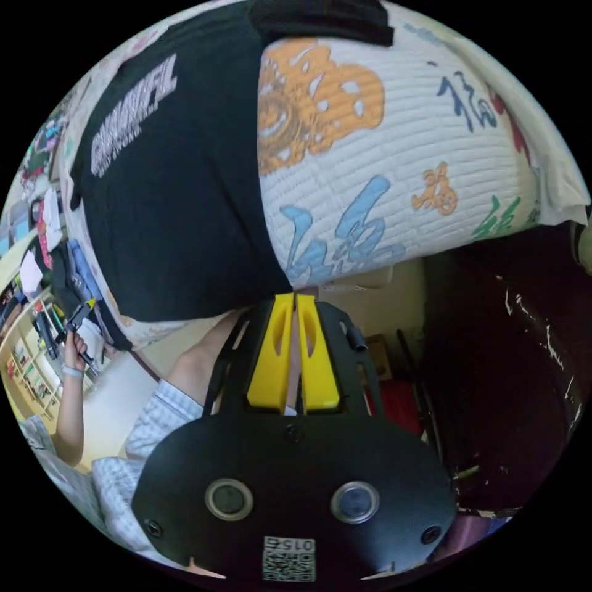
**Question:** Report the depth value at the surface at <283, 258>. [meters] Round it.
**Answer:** Roughly 0.18 m.

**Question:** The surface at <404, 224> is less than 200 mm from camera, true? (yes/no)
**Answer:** Yes.

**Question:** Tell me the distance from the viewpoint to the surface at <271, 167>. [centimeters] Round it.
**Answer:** Close to 13 cm.

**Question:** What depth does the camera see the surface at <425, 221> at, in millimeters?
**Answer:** It's 131 mm away.

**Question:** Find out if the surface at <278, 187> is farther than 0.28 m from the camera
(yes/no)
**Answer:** No.

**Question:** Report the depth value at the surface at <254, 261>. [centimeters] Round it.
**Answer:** Maybe 19 cm.

